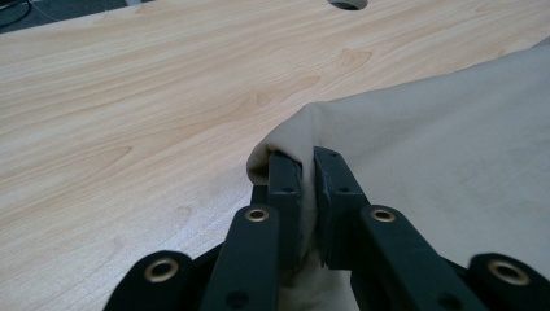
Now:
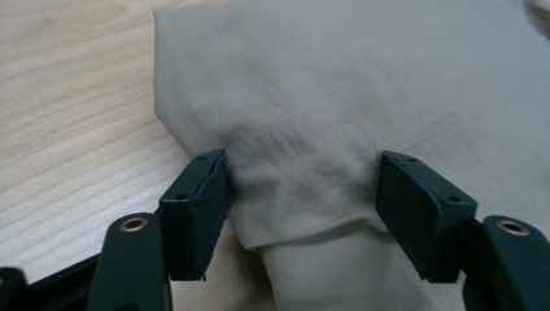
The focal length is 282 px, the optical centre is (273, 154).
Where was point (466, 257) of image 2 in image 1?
on the gripper
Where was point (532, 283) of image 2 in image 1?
on the gripper
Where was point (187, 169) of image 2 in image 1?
on the gripper
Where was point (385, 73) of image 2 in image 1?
out of view
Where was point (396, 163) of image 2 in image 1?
on the gripper
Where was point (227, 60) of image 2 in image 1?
out of view
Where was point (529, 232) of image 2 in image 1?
on the gripper
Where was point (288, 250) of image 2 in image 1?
out of view
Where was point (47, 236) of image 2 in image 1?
out of view
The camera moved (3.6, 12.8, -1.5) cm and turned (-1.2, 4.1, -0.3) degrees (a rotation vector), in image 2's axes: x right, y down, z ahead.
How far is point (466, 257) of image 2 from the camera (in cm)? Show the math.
Same point in image 1: it moves with the camera, so can't triangulate
Estimated depth ≈ 6.7 cm
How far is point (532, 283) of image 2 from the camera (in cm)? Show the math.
Same point in image 1: it moves with the camera, so can't triangulate
Estimated depth ≈ 4.8 cm
